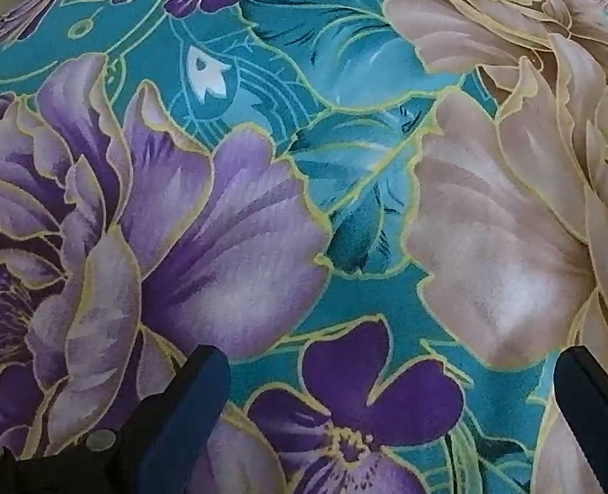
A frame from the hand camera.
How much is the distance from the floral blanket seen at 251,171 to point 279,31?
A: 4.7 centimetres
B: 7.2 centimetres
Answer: B
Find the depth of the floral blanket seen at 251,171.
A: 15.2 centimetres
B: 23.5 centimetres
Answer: A
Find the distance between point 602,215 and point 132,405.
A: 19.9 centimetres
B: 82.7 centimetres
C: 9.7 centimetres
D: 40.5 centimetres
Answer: A
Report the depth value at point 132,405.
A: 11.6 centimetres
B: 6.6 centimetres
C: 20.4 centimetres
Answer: A
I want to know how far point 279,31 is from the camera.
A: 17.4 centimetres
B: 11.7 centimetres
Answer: A
